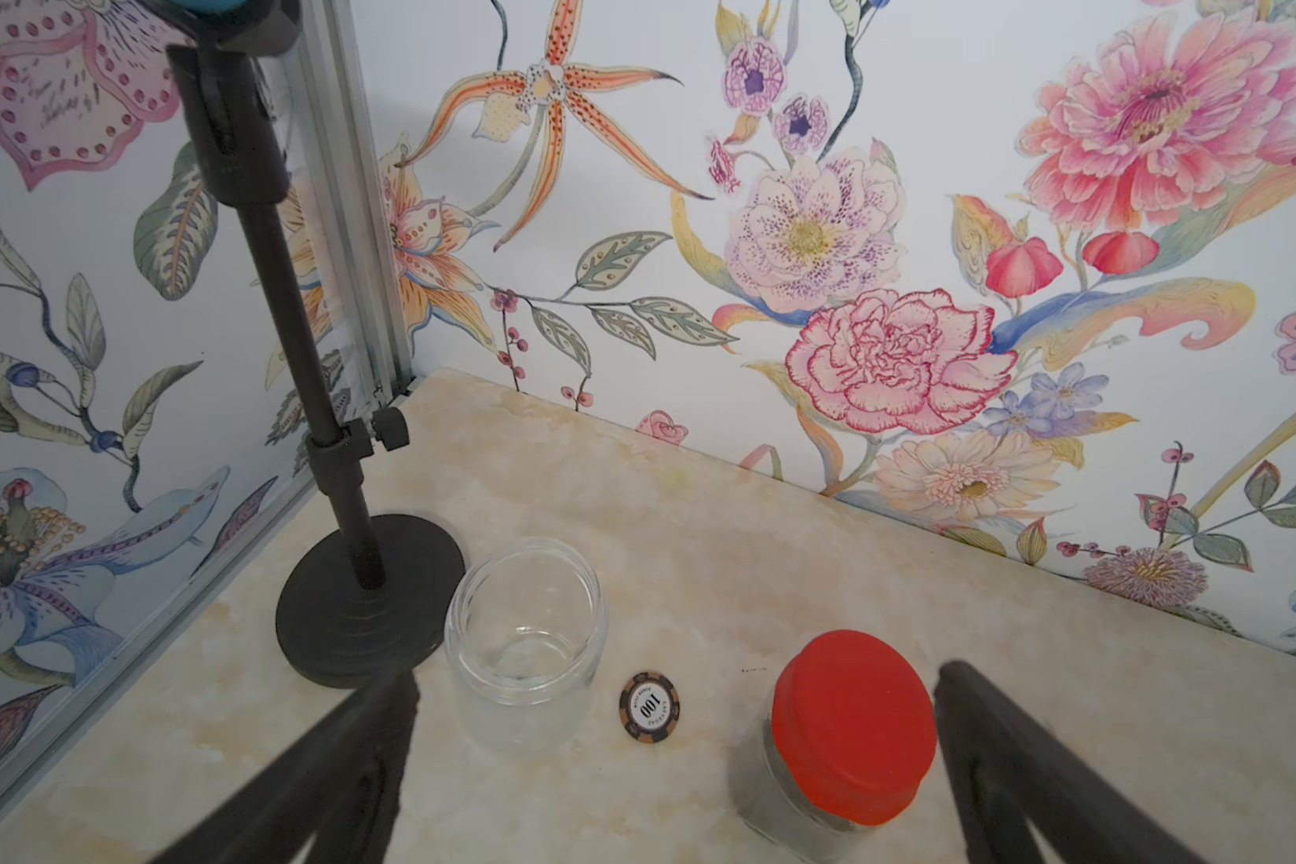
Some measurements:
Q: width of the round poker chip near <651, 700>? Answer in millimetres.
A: 39
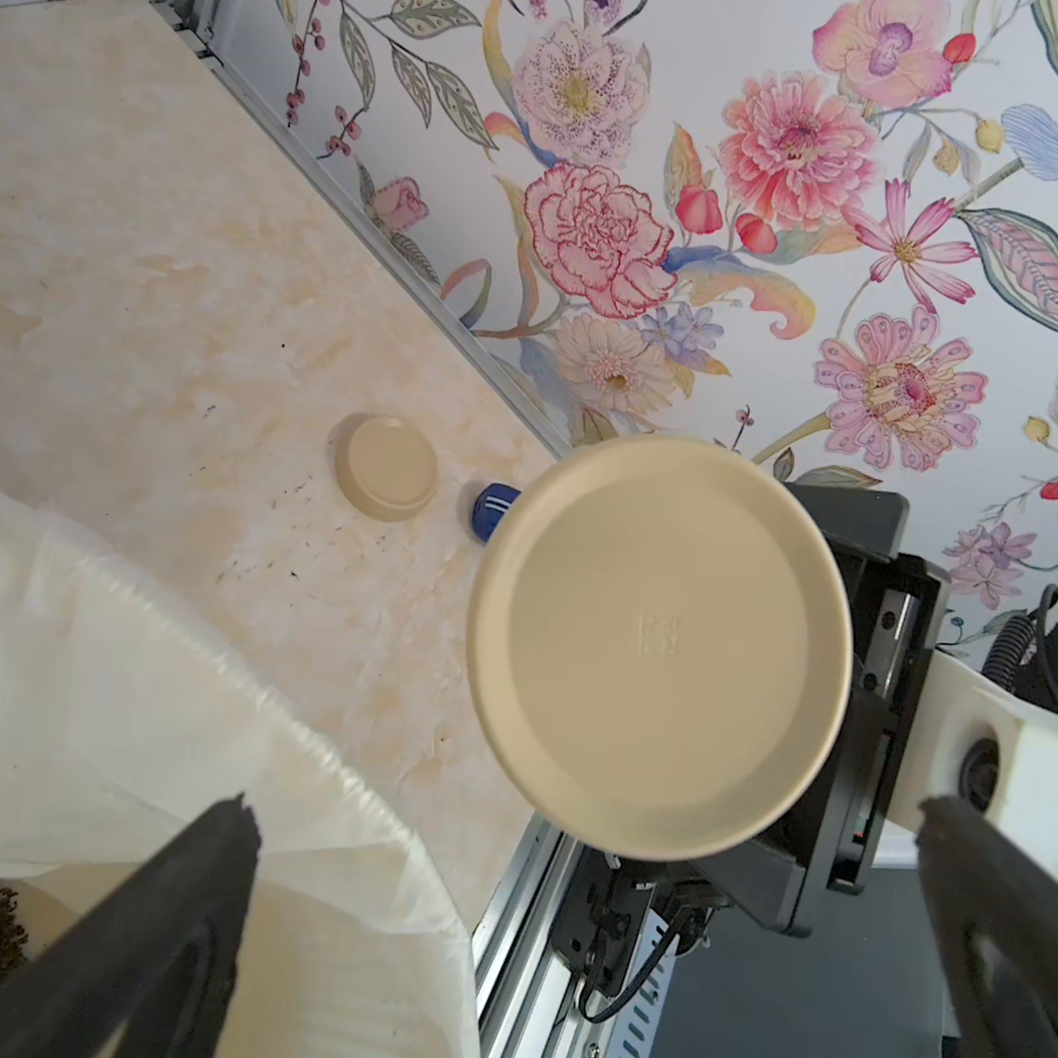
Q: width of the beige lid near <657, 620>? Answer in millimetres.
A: 76
